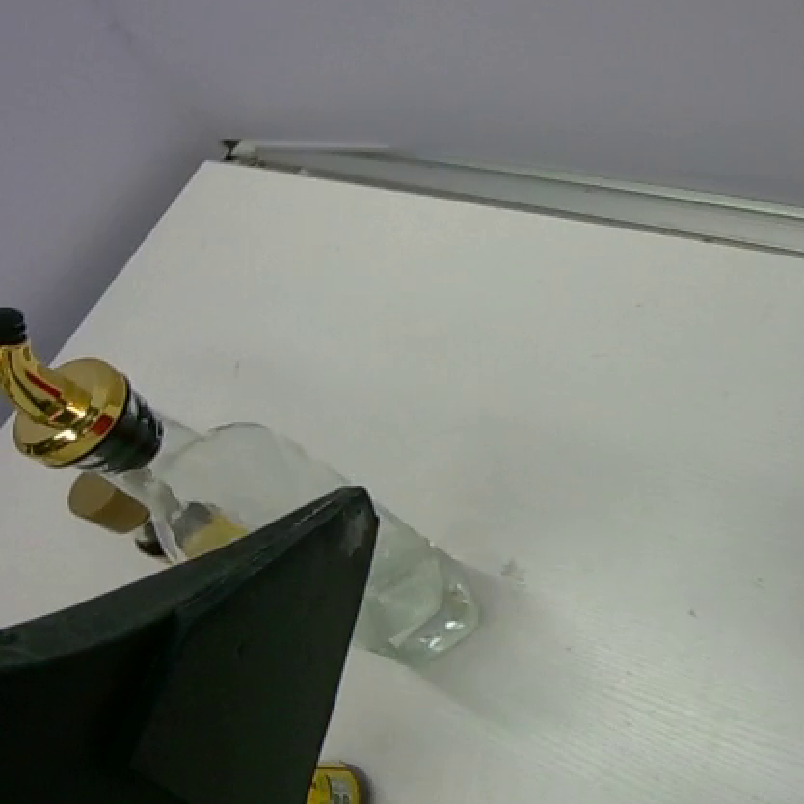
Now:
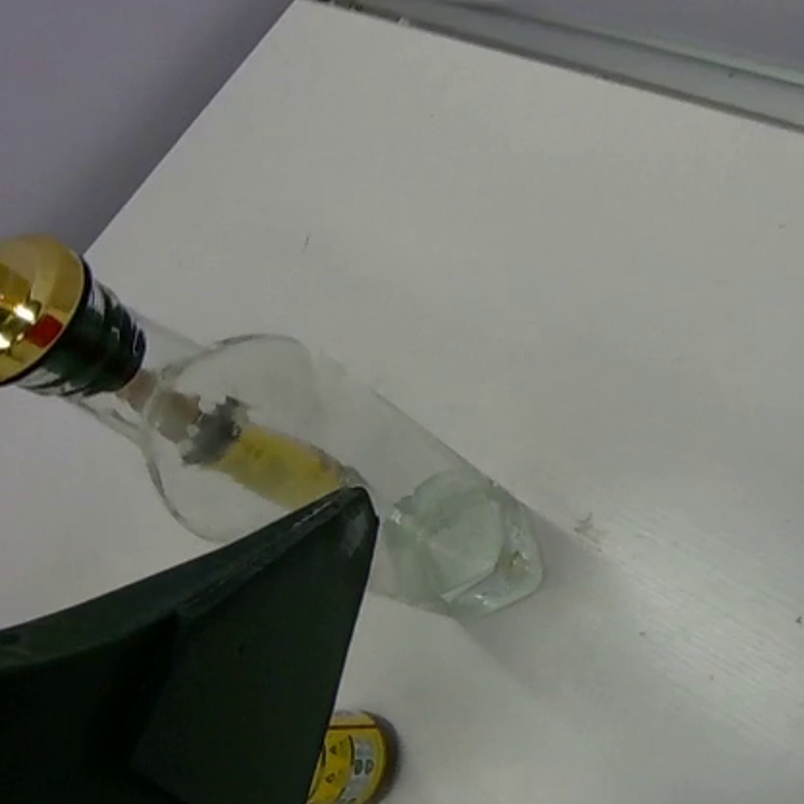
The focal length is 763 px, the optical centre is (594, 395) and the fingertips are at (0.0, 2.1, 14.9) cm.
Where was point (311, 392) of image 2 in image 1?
[282, 466]
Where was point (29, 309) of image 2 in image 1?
[91, 412]
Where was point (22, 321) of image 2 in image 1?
[86, 419]
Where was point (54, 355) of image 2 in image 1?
[106, 442]
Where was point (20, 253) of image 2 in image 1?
[80, 371]
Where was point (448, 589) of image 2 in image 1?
[396, 633]
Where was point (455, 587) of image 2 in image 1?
[402, 630]
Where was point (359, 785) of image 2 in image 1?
out of view
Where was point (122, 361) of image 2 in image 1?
[149, 444]
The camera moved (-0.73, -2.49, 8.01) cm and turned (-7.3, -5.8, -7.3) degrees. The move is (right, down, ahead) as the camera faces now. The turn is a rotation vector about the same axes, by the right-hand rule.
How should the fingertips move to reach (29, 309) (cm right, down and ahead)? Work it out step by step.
Match in image 1: (91, 412)
Lens distortion: small
With the camera's turn undone = (91, 412) rotated by (7.3, 5.8, 7.3) degrees = (199, 260)
Disparity in x = 199 - 29 = 170 px
Pixels from centre = 199 - 594 = -395 px
Depth = (focal length × move right - pixels from centre × move ahead) / disparity = (763 × (-0.73) - (-395) × 8.01) / 170 = (-556.99 - (-3163.95)) / 170 = 2606.96 / 170 = 15.3 cm
Right of the camera ≈ -11.5 cm
Down from the camera ≈ -1.8 cm
From the fingertips = (right, down, depth) - fingertips = (-11.5, -1.8, 15.3) - (0.0, 2.1, 14.9) = (-11.5, -3.9, 0.4) cm
Is that point where the fingertips would close? no
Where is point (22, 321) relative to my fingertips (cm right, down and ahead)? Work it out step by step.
Match in image 1: (86, 419)
Lens distortion: small
With the camera's turn undone = (86, 419) rotated by (7.3, 5.8, 7.3) degrees = (194, 266)
Disparity in x = 194 - 22 = 172 px
Pixels from centre = 194 - 594 = -400 px
Depth = (focal length × move right - pixels from centre × move ahead) / disparity = (763 × (-0.73) - (-400) × 8.01) / 172 = (-556.99 - (-3204)) / 172 = 2647.01 / 172 = 15.4 cm
Right of the camera ≈ -11.8 cm
Down from the camera ≈ -1.5 cm
From the fingertips = (right, down, depth) - fingertips = (-11.8, -1.5, 15.4) - (0.0, 2.1, 14.9) = (-11.8, -3.6, 0.5) cm
Is that point where the fingertips would close? no
